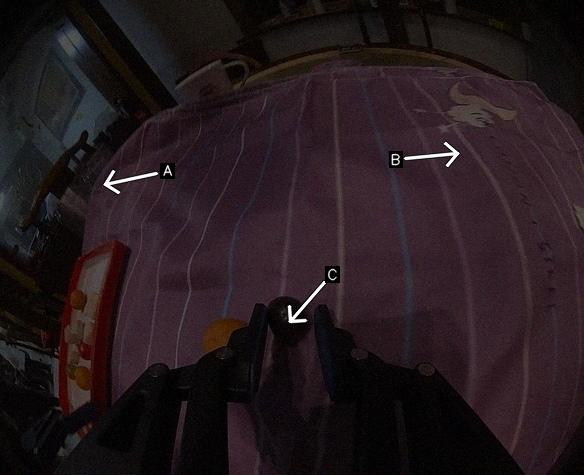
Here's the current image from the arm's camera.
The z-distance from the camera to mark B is 5.6 in.
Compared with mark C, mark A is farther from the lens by 8.2 in.
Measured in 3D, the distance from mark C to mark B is 7.8 in.
